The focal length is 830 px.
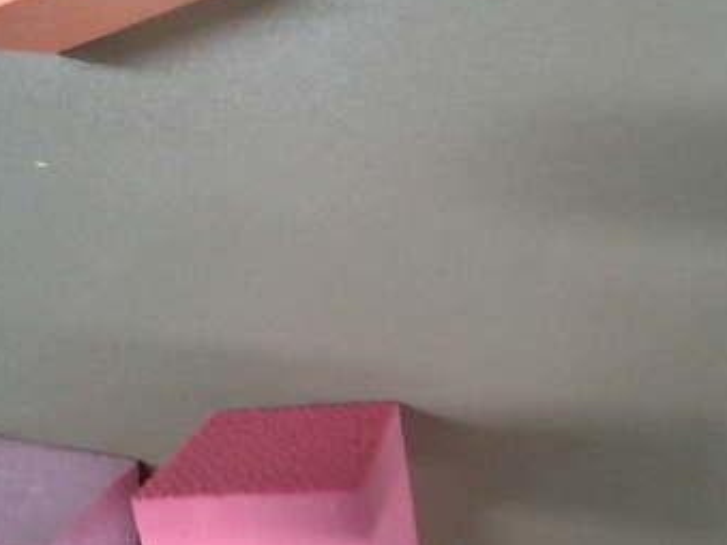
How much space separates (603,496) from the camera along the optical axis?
249mm

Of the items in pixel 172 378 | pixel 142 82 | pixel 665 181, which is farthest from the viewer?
pixel 172 378

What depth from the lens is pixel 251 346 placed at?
0.853 feet

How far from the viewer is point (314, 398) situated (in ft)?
0.85

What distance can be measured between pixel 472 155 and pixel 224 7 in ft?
0.26

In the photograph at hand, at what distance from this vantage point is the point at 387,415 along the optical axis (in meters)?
0.24

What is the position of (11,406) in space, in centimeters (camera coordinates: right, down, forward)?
(-11.5, 4.5, 28.2)

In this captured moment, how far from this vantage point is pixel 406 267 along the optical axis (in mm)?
244

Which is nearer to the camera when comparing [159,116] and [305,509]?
[305,509]

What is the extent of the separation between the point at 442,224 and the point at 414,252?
0.46 inches

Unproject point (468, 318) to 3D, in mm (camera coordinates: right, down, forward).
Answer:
(31, 14, 244)

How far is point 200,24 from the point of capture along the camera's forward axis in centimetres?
24.0

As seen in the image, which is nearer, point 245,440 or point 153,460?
point 245,440

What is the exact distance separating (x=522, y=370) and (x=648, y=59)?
9.4 centimetres

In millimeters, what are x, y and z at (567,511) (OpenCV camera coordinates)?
(64, 75, 252)

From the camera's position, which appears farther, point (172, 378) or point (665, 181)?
point (172, 378)

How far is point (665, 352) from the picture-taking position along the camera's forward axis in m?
0.23

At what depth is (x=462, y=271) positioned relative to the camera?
0.791 ft

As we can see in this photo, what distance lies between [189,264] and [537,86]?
0.377 feet

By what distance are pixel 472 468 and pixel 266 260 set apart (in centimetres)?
9.0

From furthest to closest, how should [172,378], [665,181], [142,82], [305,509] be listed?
[172,378] > [142,82] > [665,181] > [305,509]

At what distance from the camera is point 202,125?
0.809ft

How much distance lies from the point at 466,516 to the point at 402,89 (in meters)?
0.13
